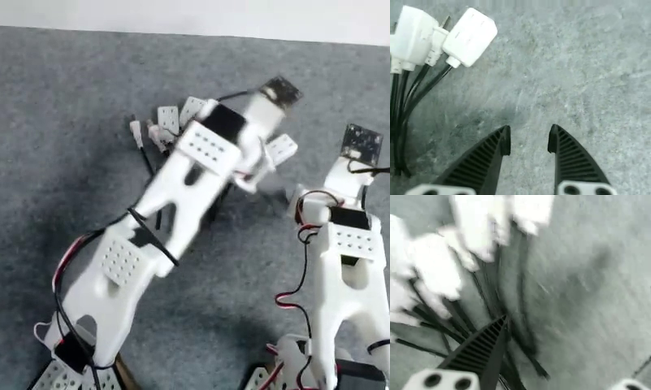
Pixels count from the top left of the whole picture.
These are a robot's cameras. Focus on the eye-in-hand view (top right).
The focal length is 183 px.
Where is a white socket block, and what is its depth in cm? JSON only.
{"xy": [470, 36], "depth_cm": 16.5}
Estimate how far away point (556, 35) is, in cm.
18.1
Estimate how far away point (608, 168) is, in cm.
16.2
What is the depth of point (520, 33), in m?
0.18
